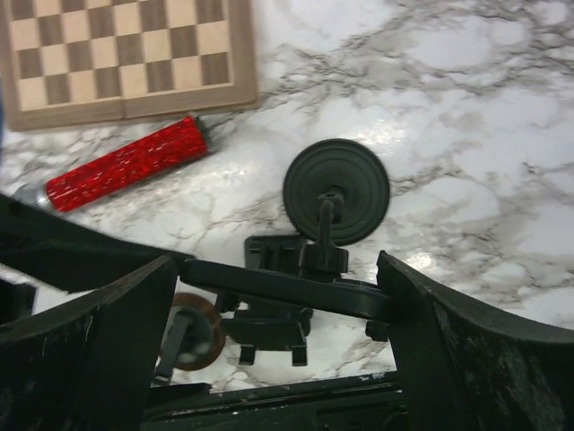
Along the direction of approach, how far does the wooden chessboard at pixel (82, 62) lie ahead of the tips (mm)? approx. 287 mm
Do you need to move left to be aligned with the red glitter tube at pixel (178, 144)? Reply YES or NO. YES
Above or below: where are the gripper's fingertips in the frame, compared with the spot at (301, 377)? above
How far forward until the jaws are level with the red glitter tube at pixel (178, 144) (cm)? approx. 20.6 cm
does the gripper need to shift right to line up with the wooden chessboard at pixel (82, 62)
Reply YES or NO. NO
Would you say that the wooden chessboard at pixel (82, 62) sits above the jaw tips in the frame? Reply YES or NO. YES
